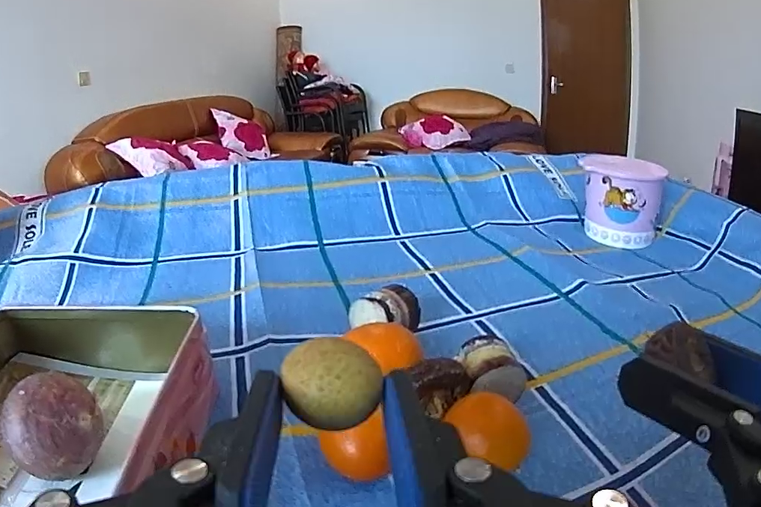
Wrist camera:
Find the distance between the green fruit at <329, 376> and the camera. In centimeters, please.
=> 11.2 cm
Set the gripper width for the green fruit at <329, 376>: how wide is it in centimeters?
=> 2.6 cm
